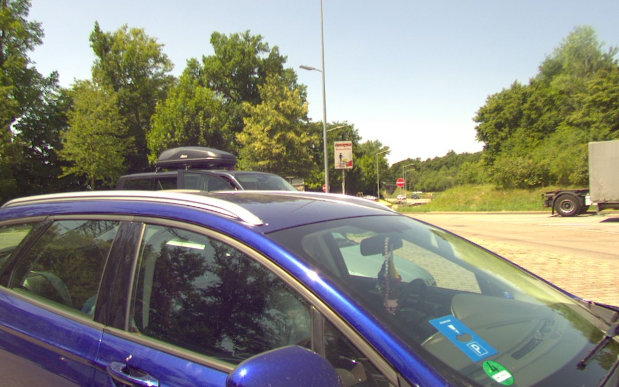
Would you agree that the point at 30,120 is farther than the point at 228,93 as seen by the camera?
No

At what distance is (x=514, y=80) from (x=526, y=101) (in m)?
2.26

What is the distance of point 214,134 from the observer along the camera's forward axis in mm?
34401

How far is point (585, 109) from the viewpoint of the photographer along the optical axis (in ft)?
133

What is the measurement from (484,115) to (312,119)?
31.8m

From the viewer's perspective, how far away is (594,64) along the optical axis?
44698 mm

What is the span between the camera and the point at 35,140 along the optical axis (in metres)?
37.0

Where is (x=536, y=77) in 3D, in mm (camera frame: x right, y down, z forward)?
(25307, -12709, 60797)

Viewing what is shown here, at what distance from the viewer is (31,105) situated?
3760 centimetres

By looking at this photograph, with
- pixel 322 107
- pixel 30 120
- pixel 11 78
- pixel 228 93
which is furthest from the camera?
pixel 228 93

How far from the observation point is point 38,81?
132 feet

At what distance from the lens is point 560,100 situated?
49.6 meters

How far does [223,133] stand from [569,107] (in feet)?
108

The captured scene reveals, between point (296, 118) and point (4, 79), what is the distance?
22151mm

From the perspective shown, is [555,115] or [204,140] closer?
[204,140]

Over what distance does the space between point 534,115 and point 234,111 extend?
36946 millimetres

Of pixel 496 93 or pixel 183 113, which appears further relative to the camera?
pixel 496 93

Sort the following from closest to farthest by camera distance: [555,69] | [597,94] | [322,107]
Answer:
[322,107], [597,94], [555,69]

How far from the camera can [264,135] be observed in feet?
78.4

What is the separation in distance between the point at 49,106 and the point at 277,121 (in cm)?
2356

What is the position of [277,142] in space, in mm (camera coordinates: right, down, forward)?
(-1621, -2443, 24902)

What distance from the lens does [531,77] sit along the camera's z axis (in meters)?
52.4

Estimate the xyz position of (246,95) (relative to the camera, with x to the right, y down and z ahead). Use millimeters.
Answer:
(-9034, -13451, 70941)
